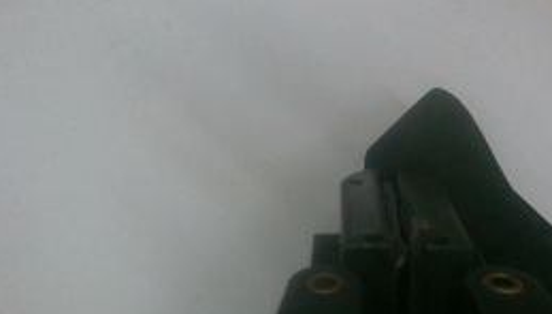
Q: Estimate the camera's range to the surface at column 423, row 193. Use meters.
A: about 0.09 m
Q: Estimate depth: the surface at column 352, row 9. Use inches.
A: about 7 in
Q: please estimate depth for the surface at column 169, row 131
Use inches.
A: about 6 in
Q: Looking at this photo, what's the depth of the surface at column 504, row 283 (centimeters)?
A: about 7 cm
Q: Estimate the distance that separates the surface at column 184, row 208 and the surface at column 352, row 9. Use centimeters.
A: about 10 cm
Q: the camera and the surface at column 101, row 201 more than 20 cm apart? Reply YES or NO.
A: NO
